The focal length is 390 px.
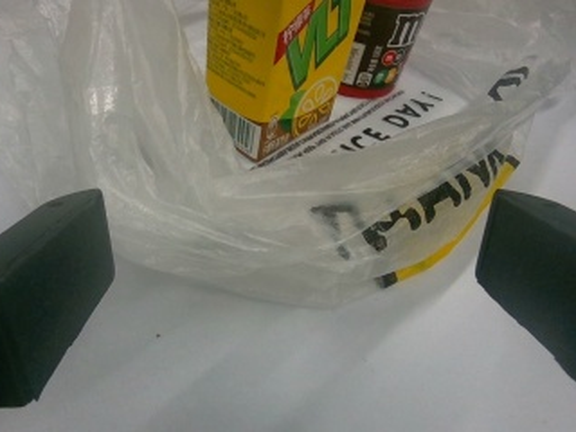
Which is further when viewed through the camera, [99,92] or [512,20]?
[512,20]

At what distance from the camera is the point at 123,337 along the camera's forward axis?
13.0 centimetres

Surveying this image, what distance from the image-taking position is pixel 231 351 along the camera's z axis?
0.439ft

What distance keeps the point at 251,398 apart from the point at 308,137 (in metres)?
0.143

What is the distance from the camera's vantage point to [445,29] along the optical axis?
29.0 cm

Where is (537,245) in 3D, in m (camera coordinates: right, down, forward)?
(0.044, 0.005, 0.071)

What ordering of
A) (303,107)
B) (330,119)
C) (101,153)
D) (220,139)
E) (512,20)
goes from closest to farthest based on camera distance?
(101,153) → (220,139) → (303,107) → (330,119) → (512,20)

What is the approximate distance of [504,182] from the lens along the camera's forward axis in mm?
226

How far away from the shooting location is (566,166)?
25.1 cm

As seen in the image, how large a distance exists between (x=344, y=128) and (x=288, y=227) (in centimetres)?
12.2

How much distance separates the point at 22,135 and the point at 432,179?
0.162 metres

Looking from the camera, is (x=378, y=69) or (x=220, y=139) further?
(x=378, y=69)

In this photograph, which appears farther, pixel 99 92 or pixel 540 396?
pixel 540 396

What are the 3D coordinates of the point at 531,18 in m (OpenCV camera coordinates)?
(0.163, -0.132, 0.269)

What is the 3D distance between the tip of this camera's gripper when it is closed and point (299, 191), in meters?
0.023

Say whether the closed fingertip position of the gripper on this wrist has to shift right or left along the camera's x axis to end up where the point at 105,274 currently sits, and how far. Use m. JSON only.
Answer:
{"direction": "left", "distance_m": 0.045}

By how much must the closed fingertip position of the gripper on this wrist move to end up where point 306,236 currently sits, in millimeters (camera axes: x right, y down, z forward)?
(2, 5, 19)

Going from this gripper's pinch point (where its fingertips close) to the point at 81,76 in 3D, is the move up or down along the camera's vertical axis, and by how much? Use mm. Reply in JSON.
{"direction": "up", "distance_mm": 45}

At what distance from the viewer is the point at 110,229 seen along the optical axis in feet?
0.381

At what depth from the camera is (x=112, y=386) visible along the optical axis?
119mm

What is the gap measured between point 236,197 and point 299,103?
0.088 metres

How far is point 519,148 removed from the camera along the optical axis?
0.225 meters

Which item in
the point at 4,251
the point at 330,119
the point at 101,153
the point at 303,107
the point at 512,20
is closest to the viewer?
the point at 4,251

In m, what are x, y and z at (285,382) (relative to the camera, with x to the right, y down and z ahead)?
(-0.001, 0.056, 0.131)

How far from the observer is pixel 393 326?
15.3cm

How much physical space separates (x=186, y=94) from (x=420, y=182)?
0.090 m

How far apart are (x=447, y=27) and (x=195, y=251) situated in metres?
0.267
